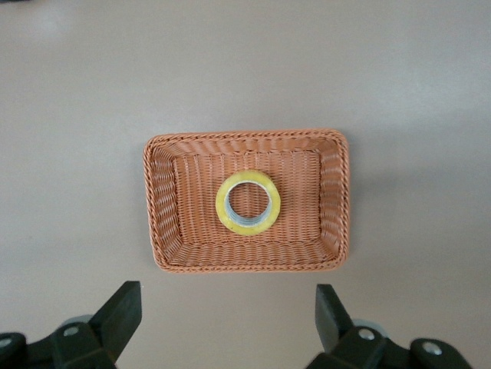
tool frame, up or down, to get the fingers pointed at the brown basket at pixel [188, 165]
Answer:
It's up.
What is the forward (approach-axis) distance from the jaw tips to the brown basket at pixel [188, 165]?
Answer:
404 mm in the pointing direction.
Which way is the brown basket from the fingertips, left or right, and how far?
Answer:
From here, 103 mm to the left.
